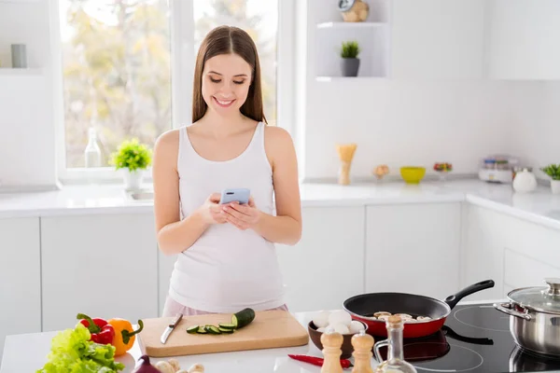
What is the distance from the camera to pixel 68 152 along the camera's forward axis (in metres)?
3.98

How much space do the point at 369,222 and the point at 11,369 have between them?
222 centimetres

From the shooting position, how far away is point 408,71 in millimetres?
3900

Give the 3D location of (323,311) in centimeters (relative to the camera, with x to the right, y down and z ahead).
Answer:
(10, 28, 174)

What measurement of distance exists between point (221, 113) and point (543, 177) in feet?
8.21

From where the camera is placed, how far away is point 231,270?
212 cm

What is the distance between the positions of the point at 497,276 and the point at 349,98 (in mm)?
1223

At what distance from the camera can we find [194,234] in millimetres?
2100

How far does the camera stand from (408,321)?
1699mm

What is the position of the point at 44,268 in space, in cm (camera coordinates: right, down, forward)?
(-97, 34, 323)

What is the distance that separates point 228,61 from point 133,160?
1.73 meters

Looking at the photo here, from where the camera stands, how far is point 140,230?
10.8 ft

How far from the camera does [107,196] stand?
11.8 ft

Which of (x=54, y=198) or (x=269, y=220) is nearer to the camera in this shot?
(x=269, y=220)

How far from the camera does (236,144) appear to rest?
2207 millimetres

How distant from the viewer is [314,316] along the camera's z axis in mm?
1880

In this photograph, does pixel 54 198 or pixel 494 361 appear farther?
pixel 54 198

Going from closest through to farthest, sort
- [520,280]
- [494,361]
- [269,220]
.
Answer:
1. [494,361]
2. [269,220]
3. [520,280]

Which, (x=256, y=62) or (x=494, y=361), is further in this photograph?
(x=256, y=62)

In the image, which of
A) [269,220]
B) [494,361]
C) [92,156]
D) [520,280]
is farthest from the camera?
[92,156]

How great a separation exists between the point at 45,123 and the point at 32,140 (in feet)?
0.34

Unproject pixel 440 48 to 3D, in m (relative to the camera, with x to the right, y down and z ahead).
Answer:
(0.81, -0.69, 3.94)

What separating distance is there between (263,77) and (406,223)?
3.72ft
